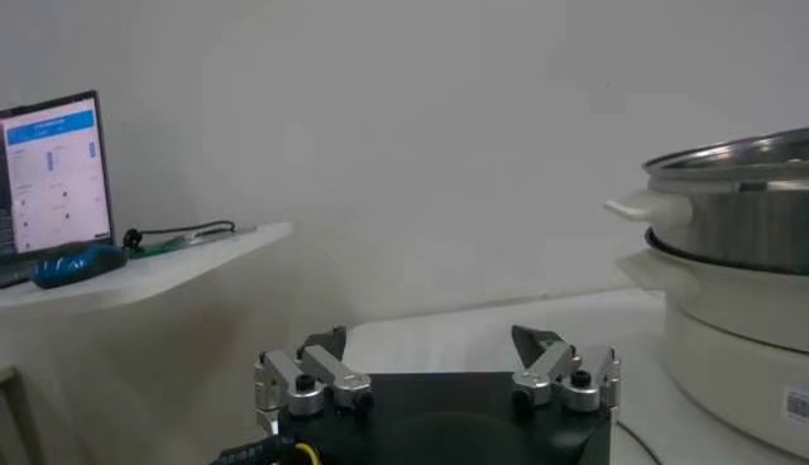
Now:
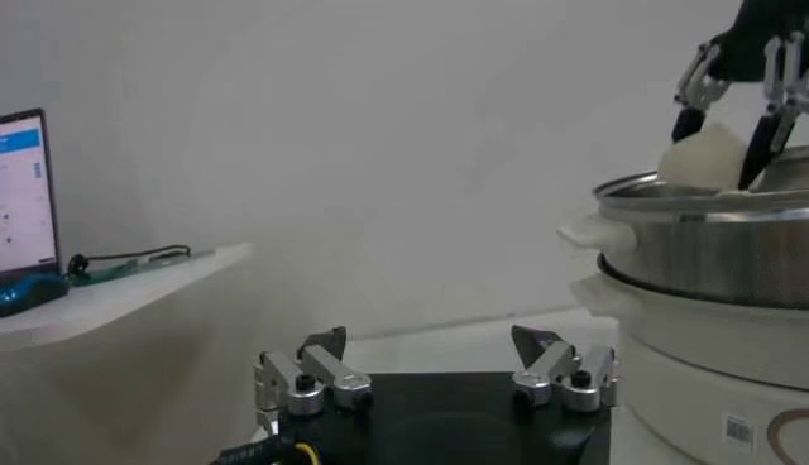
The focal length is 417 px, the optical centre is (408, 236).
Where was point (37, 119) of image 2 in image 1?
[91, 101]
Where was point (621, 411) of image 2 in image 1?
[667, 389]
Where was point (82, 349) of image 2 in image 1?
[132, 322]
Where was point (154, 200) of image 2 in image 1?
[197, 179]
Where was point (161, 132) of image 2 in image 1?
[203, 112]
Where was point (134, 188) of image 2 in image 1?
[178, 168]
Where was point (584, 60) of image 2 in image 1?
[630, 32]
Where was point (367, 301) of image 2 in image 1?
[402, 279]
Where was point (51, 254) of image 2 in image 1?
[105, 230]
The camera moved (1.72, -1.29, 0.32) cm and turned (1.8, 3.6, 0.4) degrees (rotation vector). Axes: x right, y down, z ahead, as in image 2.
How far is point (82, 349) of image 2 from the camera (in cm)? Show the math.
Same point in image 1: (132, 322)
Lens distortion: small
With the camera's turn undone = (132, 322) rotated by (-1.8, -3.6, -0.4) degrees = (91, 342)
Shift in x = 91 − 82 = 9 px, too small to triangulate
Depth by eye ≈ 80.8 cm
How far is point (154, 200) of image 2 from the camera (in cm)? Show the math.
Same point in image 1: (197, 179)
Lens distortion: small
With the camera's turn undone = (197, 179) rotated by (-1.8, -3.6, -0.4) degrees = (163, 192)
Shift in x = 163 − 154 = 9 px, too small to triangulate
Depth by eye ≈ 74.1 cm
